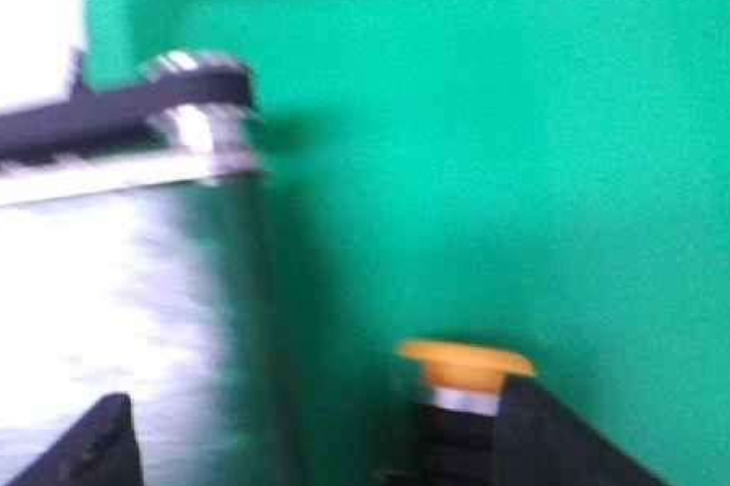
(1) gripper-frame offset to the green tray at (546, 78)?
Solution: 2.8 in right, 1.0 in up, 6.3 in forward
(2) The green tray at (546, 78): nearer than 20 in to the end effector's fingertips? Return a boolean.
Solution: True
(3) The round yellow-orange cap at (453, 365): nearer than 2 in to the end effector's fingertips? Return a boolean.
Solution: False
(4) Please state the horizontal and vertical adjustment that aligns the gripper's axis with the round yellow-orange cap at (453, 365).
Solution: 1.4 in right, 1.5 in down
